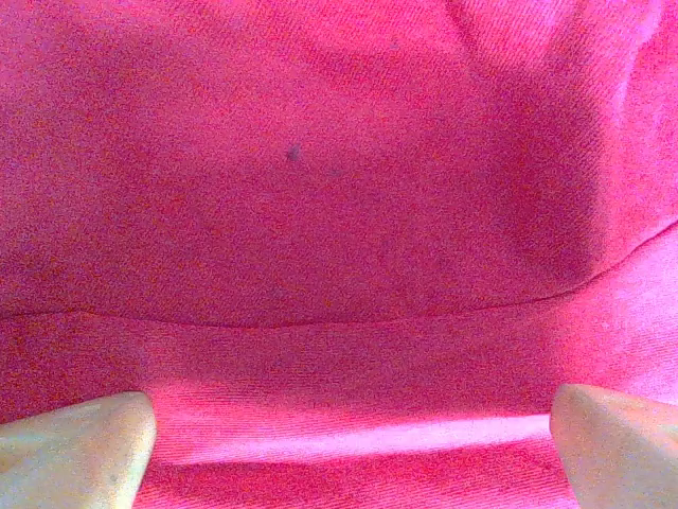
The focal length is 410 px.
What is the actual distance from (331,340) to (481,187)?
0.164ft

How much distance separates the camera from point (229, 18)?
8.1 centimetres

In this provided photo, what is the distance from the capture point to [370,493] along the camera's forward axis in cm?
10.0

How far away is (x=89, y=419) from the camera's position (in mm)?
76

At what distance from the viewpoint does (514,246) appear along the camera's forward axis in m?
0.097

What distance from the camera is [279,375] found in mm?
97

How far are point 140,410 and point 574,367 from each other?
4.02 inches

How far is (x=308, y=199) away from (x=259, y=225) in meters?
0.012

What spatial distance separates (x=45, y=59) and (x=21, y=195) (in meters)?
0.027

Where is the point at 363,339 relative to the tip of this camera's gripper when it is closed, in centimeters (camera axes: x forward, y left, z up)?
(0.5, -0.3, 1.4)

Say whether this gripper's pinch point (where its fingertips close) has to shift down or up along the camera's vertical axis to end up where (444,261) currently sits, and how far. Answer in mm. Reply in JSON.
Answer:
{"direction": "up", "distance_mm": 33}

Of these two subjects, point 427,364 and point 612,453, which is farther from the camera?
point 427,364

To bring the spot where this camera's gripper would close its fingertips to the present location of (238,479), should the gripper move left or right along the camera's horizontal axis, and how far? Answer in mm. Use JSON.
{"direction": "left", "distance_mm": 27}

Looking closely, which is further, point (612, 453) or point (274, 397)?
point (274, 397)

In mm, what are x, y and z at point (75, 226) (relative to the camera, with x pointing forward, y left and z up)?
(87, 57, 6)

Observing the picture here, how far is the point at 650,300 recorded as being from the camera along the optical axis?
3.93 inches

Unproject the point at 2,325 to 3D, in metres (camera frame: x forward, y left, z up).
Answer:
(0.091, 0.076, -0.016)

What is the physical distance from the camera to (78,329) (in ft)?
0.302

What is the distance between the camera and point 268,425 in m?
0.098

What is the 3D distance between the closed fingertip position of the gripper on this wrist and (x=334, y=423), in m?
0.010

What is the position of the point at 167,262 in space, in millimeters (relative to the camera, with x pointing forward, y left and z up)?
(91, 39, -2)

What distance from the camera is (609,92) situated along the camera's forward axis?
0.278ft

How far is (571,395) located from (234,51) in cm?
9.9

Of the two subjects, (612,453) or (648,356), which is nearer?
(612,453)
